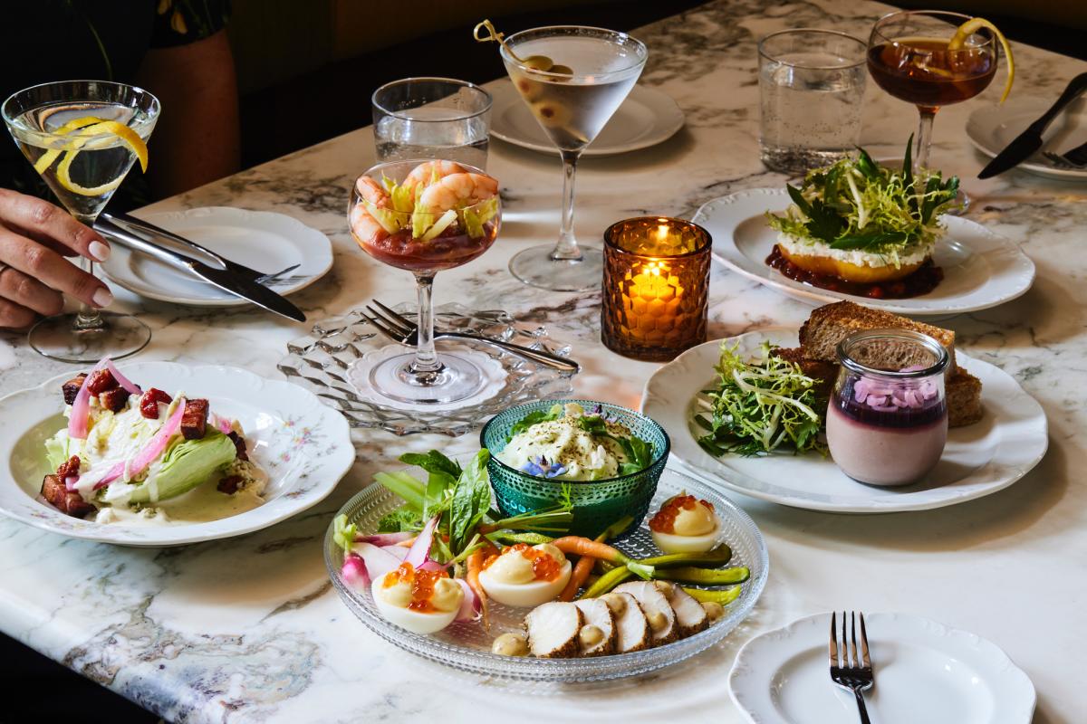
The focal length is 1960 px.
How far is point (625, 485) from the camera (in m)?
1.185
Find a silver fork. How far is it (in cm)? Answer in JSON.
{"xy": [411, 337], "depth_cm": 144.6}
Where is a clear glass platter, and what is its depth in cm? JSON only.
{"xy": [507, 619], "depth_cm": 114.1}
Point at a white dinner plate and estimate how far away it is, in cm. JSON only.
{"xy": [817, 475], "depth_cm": 129.3}
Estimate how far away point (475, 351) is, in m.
1.445
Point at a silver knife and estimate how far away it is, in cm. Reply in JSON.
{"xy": [203, 271], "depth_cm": 148.0}
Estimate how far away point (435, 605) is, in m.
1.112
